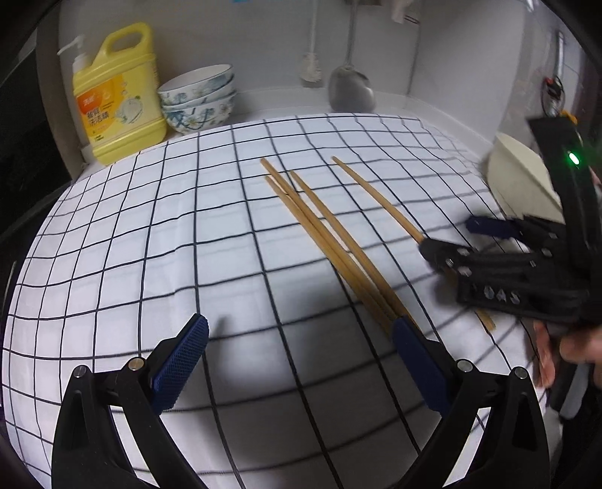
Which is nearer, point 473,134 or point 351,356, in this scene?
point 351,356

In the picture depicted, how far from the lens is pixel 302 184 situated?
8.54 inches

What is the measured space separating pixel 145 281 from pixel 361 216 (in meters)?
0.18

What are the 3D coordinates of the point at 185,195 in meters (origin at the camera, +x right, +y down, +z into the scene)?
(-0.114, -0.055, 0.204)

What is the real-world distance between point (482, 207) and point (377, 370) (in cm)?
24.6

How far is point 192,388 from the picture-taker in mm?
102

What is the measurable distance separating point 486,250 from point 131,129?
48.3cm

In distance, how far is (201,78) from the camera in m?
0.26

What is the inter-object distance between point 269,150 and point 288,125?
65mm

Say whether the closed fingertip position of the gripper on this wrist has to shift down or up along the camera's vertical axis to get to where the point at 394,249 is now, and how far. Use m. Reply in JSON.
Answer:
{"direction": "up", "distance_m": 0.036}

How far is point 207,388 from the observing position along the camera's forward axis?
0.337 ft

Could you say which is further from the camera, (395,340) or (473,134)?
(473,134)

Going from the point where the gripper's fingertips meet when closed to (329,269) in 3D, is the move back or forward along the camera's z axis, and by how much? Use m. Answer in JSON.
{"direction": "forward", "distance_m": 0.028}

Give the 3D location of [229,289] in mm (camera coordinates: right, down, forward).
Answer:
(-47, 25, 144)

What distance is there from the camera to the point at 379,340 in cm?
12.7

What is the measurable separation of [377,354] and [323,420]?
5.0cm

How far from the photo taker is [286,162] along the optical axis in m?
0.24

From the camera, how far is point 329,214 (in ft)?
0.63

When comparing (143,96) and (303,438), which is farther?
(143,96)

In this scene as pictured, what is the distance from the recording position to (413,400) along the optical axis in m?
0.10

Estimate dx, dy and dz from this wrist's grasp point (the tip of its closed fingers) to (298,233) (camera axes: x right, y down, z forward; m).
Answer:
(-0.002, -0.049, 0.047)

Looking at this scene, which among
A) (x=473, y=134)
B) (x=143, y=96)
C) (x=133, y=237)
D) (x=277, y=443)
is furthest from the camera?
(x=473, y=134)

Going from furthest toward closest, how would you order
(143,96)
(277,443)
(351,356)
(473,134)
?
(473,134) > (143,96) > (351,356) > (277,443)

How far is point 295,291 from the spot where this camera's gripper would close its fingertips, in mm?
19

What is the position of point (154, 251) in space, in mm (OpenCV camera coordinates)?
(-120, 0, 162)

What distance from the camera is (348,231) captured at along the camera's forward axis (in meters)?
0.18

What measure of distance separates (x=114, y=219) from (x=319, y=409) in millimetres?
252
